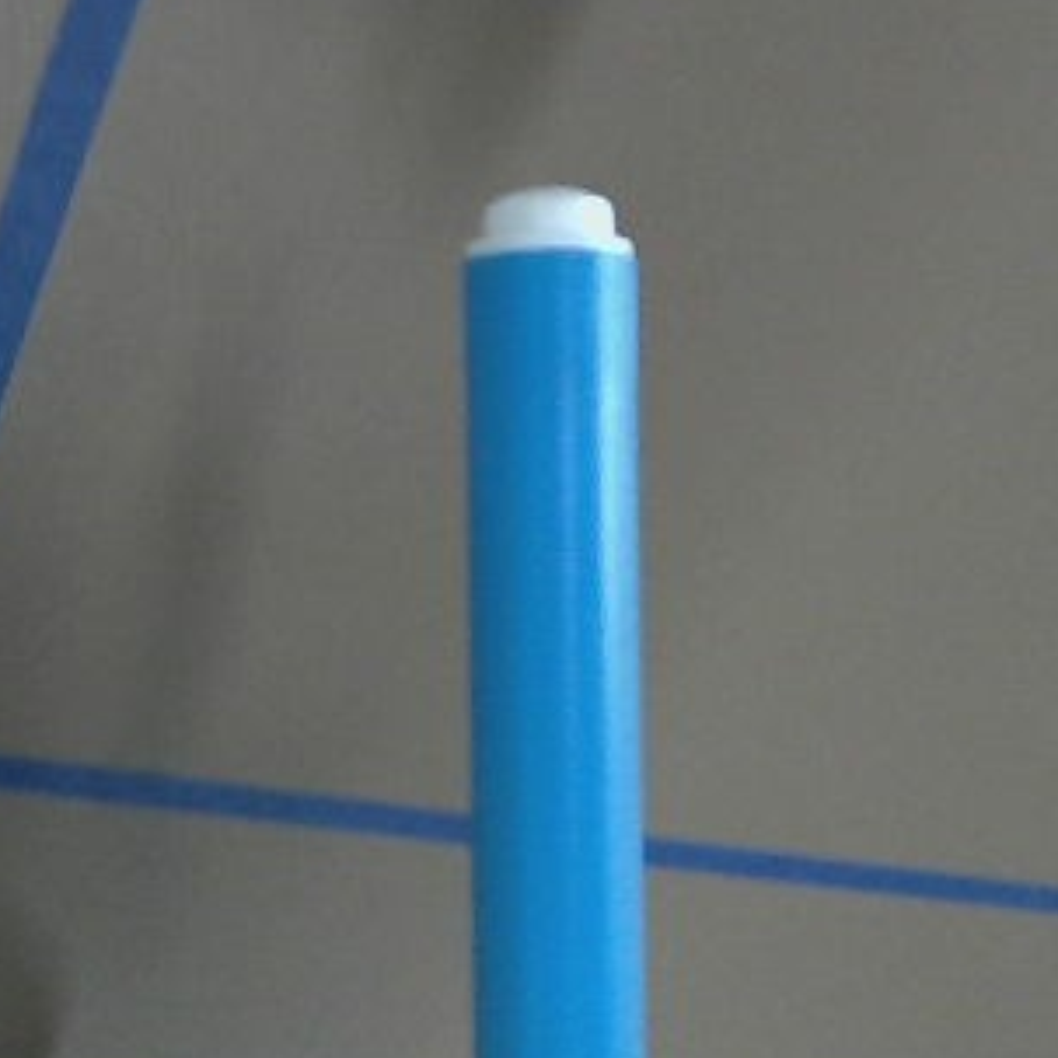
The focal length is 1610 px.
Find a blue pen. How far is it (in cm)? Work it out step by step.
Pixel: (549, 281)
Edges: (473, 703), (637, 701)
Size in the image = sqrt((637 - 473)**2 + (703 - 701)**2) = 164 px
Physical size ~ 1.3 cm
Distance from the camera = focal length * physical size / size in the image = 1610 * 1.3 / 164 = 12.8 cm
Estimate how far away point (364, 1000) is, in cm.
39.1
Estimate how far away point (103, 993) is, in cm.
36.9
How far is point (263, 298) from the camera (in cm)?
27.4
